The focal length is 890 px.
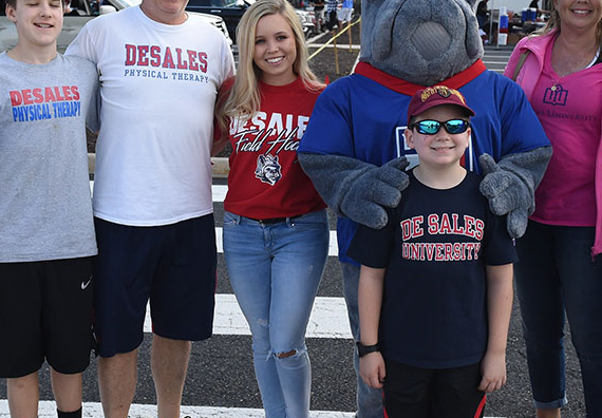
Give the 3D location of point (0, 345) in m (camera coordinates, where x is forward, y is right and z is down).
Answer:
(3.23, -1.06, 0.49)

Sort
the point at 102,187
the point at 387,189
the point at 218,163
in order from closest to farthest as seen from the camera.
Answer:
the point at 387,189
the point at 102,187
the point at 218,163

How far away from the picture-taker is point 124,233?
3349 millimetres

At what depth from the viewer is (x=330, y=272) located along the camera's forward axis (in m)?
6.37

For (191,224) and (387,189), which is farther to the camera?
(191,224)

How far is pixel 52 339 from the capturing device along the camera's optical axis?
10.8ft

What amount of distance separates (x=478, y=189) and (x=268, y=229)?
0.90 meters

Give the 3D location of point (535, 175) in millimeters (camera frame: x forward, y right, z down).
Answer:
(3106, 828, -118)

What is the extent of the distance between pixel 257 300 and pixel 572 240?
123 cm

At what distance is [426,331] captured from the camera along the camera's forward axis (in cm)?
285

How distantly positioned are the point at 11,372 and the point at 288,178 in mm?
1222

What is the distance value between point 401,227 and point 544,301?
38.9 inches

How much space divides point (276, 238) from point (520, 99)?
1.04 meters

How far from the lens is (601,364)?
3.36m

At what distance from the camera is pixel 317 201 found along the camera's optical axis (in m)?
3.49

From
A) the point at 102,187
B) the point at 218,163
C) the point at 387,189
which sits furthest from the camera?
the point at 218,163

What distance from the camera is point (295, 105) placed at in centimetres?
343

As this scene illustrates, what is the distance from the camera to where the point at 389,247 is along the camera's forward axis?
9.48 ft

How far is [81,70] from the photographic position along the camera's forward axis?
3310mm

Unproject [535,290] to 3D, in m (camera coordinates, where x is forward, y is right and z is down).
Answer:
(3.53, 0.94, 0.33)

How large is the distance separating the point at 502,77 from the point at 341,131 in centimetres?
62

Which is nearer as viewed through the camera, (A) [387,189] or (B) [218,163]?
(A) [387,189]
